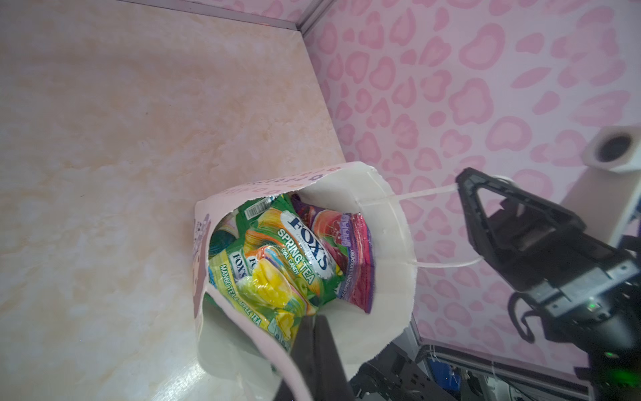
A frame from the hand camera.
Query: How far into the scene is the spot at pixel <140, 255>, counting from the camera? Spell it out.
Result: thirteen inches
Query: What's the distance between the spot at pixel <412, 17> and the spot at pixel <162, 56>? Spell it out.
Result: twenty inches
Query: What distance separates the spot at pixel <140, 255> from the spot at pixel <85, 152>? Spell it out.
Result: six inches
Query: does the spot at pixel <412, 17> exceed 50 inches in distance from the camera
Result: nope
Query: What is the depth value of the spot at pixel <162, 56>? Spell it out.
Result: fifteen inches
